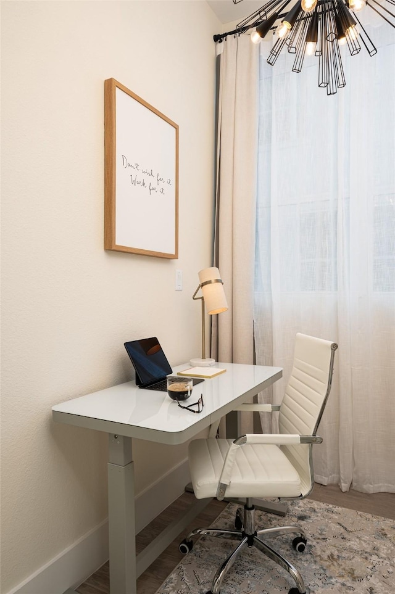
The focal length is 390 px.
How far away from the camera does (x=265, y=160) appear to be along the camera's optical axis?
261 cm

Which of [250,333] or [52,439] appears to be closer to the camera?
[52,439]

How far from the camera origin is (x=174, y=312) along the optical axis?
2.24 m

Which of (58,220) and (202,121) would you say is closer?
(58,220)

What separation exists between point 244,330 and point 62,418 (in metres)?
1.46

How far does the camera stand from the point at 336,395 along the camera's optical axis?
2396mm

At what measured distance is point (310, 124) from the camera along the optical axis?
97.0 inches

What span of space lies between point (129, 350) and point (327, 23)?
1496 millimetres

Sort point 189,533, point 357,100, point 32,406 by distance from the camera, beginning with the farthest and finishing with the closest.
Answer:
point 357,100 > point 189,533 > point 32,406

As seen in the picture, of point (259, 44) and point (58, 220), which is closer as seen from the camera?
point (58, 220)

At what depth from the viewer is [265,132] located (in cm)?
261

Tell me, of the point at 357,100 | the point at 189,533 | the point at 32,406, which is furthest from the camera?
the point at 357,100

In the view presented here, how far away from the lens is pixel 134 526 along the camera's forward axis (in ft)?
4.23

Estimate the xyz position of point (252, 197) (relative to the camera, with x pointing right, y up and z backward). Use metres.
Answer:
(0.36, 0.66, -2.58)

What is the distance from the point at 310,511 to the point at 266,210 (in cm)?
181

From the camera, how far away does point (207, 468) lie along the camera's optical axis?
153 cm

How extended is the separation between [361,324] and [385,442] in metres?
0.71

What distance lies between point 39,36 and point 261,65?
1.71 metres

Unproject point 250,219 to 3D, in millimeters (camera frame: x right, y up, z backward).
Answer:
(349, 511, -2572)

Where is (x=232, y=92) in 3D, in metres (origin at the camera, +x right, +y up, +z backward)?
(0.24, 1.39, -2.64)

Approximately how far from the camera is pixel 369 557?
1.69m

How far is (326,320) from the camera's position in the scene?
2.41 metres

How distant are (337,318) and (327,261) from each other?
14.2 inches
